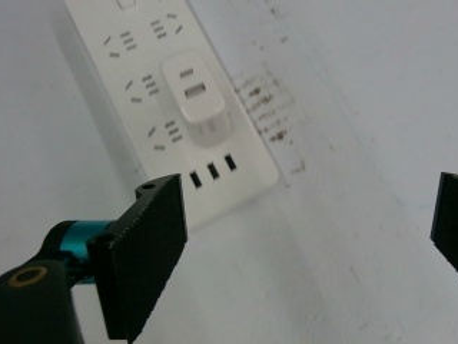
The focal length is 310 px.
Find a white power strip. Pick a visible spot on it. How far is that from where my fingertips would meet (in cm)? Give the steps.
Where the fingertips would meet: at (300, 189), depth ~ 11.2 cm
White power strip: at (192, 135), depth ~ 22.8 cm
Ahead = object depth - fingertip depth = 22.8 - 11.2 = 11.6 cm
Right of the fingertips ~ -7.0 cm
Down from the fingertips ~ -3.3 cm
Distance = sqrt(ahead**2 + right**2 + down**2) = sqrt(11.6**2 + (-7.0)**2 + (-3.3)**2) = 13.9 cm
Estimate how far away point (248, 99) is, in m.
0.273
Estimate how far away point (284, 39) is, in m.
0.291
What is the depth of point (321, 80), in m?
0.286
